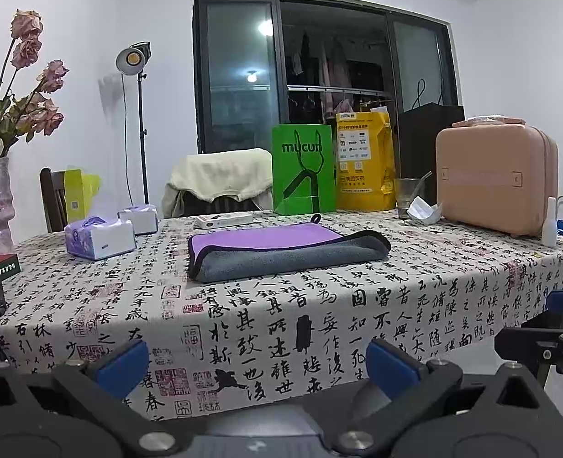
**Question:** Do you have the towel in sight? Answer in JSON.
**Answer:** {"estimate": true}

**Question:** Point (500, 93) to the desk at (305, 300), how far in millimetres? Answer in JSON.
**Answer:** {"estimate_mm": 3408}

